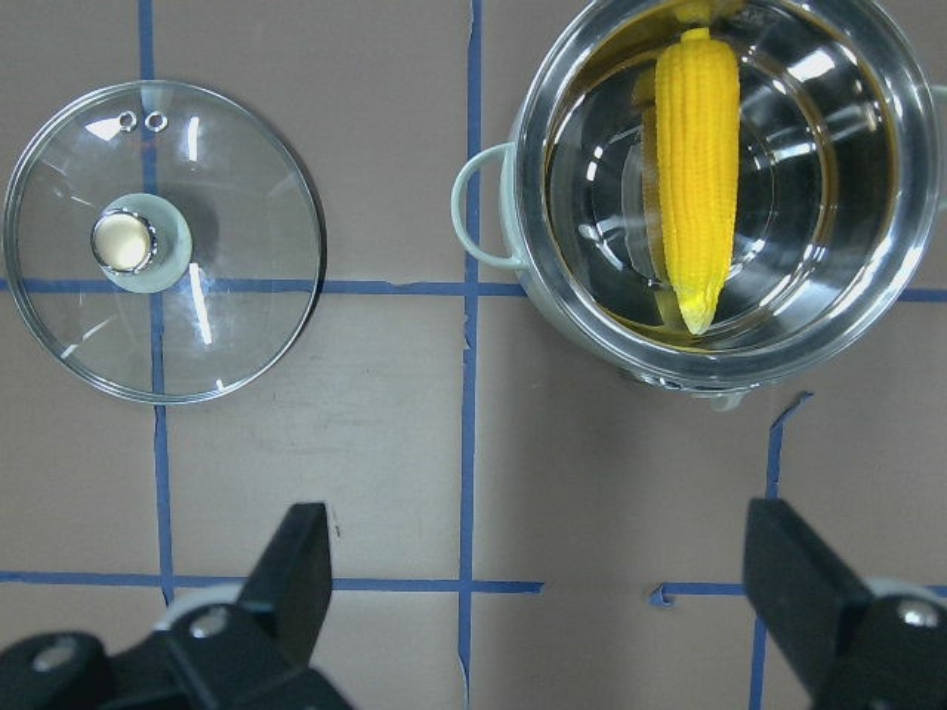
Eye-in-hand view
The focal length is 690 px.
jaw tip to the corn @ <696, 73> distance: 34.1 cm
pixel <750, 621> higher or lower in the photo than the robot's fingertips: lower
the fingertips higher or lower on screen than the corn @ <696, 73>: lower
